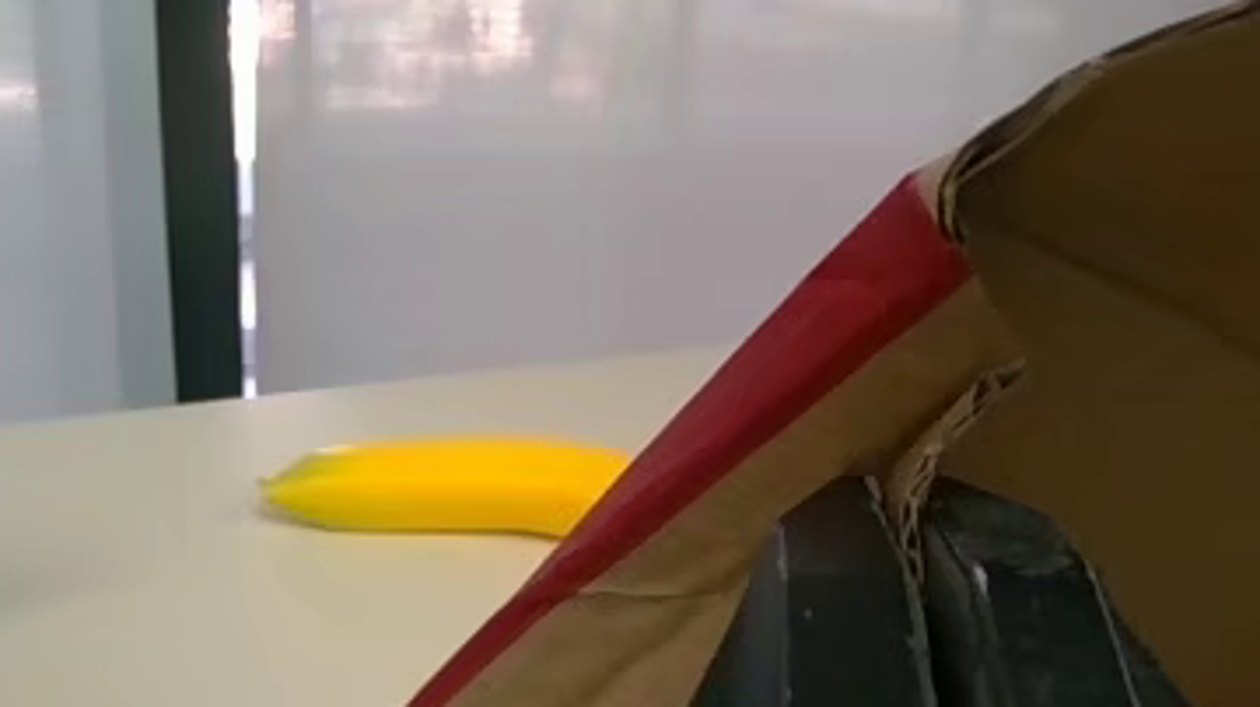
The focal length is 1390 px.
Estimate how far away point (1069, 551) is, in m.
0.081
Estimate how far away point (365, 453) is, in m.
0.538
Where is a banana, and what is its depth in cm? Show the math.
Pixel: (537, 488)
Endpoints: (444, 530), (447, 439)
Size in the image = sqrt((447 - 444)^2 + (530 - 439)^2) = 91 px
Real size: about 3.6 cm
Distance = focal length * real size / size in the image = 1390 * 3.6 / 91 = 55.0 cm
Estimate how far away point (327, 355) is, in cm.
87.0
